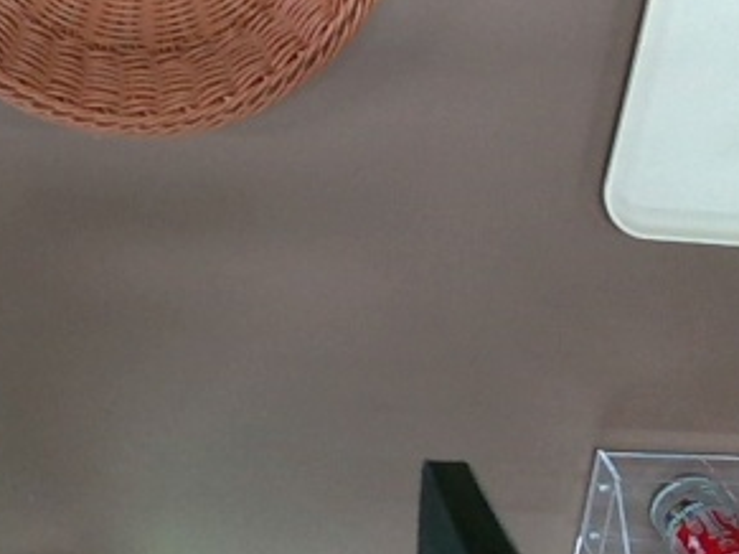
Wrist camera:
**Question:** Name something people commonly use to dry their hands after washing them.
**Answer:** A towel

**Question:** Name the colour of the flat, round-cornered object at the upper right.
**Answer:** It is a pale, slightly greenish white.

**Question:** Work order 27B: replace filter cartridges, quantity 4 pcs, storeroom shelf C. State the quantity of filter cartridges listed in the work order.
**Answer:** The quantity listed is 4 pcs.

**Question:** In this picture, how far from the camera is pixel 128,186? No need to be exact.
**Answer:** 610 mm

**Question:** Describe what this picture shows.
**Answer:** A plain grey-brown surface holds a round wicker basket, a pale tray and a clear container with a red and silver item inside, and a dark wedge-shaped piece pokes in at the bottom edge.

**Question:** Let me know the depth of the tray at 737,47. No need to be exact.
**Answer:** 624 mm

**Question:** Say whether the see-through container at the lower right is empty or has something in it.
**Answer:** It has something in it.

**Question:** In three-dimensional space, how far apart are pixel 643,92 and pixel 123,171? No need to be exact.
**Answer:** 326 mm

